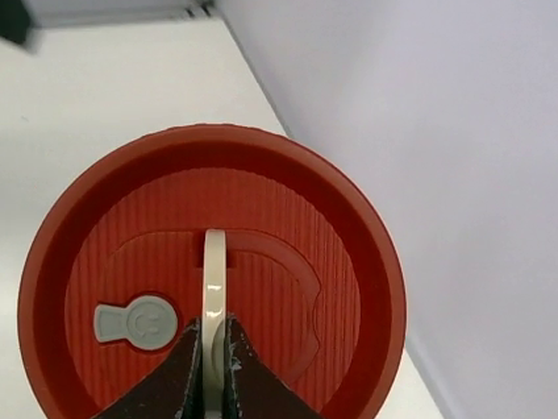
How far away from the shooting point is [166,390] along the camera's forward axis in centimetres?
8.8

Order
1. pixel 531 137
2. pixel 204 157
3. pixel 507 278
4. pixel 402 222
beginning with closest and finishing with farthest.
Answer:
1. pixel 204 157
2. pixel 531 137
3. pixel 507 278
4. pixel 402 222

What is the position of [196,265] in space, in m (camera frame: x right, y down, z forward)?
(-0.023, 0.016, 0.144)

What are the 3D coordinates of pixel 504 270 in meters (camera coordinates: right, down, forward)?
(0.226, 0.063, 0.537)

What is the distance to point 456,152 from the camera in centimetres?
55.5

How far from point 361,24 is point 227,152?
1.703 ft

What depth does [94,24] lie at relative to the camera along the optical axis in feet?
2.27

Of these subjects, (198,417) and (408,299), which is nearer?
(198,417)

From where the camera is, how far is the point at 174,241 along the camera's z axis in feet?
0.47

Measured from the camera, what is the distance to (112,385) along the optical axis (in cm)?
14.2

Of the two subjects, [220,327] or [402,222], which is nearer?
[220,327]

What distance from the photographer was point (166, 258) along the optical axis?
144 mm

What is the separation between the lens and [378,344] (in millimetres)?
147

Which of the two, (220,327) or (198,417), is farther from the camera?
(220,327)

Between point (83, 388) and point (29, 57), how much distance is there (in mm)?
584

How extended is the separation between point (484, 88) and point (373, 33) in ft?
0.49

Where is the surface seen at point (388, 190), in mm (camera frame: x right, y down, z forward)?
(129, -21, 633)

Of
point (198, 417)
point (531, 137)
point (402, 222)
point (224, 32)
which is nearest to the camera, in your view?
point (198, 417)

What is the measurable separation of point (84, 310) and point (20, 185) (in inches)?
17.65

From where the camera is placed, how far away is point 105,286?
0.468 ft

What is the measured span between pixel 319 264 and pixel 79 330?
72 mm

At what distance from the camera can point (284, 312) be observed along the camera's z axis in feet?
0.48

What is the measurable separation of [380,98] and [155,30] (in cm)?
33.2
